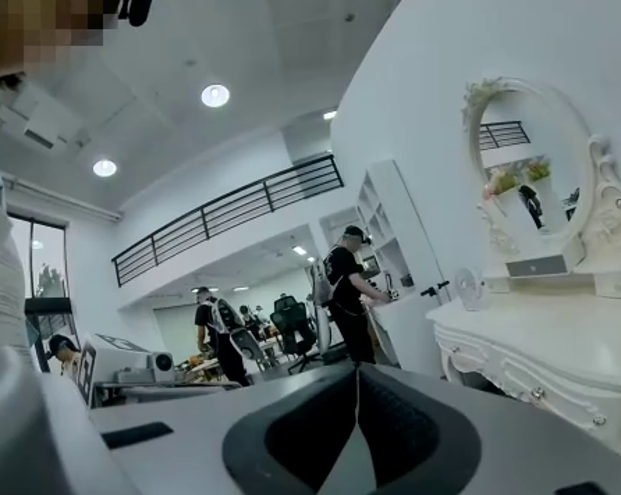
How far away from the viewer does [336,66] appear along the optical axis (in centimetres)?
354.8

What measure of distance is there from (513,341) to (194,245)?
16.421ft

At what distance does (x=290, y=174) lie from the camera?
4.362 m

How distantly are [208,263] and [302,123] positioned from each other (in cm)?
371.4

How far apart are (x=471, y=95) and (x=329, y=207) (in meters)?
3.466

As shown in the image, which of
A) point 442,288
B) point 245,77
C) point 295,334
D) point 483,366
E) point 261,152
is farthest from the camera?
point 261,152

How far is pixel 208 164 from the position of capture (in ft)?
15.120

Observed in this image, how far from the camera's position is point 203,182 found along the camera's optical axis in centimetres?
454.9

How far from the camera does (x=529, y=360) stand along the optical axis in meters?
0.279

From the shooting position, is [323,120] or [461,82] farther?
[323,120]

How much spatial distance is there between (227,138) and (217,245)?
7.752 feet

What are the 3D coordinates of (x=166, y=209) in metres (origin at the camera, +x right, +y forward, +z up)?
(-3.343, 4.571, 0.893)

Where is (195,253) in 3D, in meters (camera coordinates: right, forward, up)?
(-2.430, 4.335, -0.110)

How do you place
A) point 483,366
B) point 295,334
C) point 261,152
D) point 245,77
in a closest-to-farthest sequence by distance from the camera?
point 483,366
point 295,334
point 245,77
point 261,152

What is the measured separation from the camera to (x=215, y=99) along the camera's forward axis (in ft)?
11.845

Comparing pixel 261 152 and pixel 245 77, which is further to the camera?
pixel 261 152

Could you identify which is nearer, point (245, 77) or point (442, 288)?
point (442, 288)

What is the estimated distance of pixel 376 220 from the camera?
79.61 inches

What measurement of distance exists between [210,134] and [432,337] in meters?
5.266

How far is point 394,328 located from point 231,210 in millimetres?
3935

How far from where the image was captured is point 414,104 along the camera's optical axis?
1058 millimetres

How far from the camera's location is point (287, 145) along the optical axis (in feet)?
14.962

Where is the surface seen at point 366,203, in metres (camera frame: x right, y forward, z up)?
(0.576, 2.112, 0.465)
